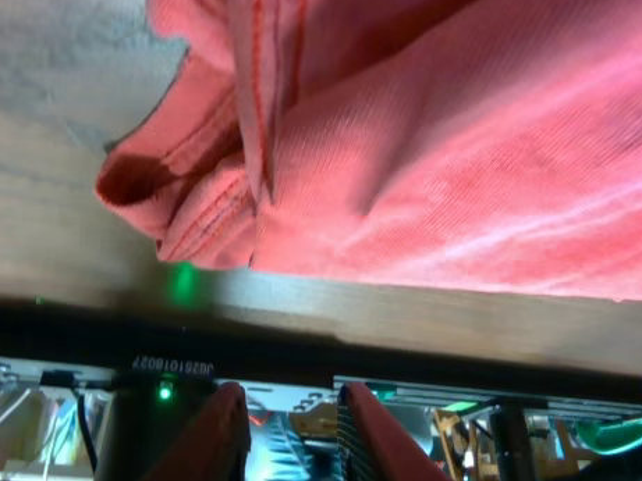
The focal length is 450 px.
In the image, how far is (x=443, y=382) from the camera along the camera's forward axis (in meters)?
0.305

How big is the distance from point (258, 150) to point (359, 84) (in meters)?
0.028

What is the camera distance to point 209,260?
0.150 metres

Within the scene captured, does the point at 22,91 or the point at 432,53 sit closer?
the point at 432,53

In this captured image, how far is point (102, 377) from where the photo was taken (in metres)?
0.249

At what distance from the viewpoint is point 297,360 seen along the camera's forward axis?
0.933ft

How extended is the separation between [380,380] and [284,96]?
23.0cm

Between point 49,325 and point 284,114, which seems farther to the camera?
point 49,325

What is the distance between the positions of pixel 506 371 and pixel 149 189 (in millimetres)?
281

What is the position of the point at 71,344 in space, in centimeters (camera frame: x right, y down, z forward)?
(-13.8, 5.7, 24.1)

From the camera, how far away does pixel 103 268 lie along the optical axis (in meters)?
0.204

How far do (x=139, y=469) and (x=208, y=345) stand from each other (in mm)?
76

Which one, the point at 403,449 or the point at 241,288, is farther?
the point at 241,288

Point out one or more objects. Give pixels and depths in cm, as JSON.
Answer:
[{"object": "tiny green light", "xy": [166, 394], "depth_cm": 25.4}]

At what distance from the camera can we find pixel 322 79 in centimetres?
10.1

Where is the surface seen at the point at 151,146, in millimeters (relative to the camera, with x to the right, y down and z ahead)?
(-52, -29, 135)

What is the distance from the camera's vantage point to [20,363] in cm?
23.1

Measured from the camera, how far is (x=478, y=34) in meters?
0.088
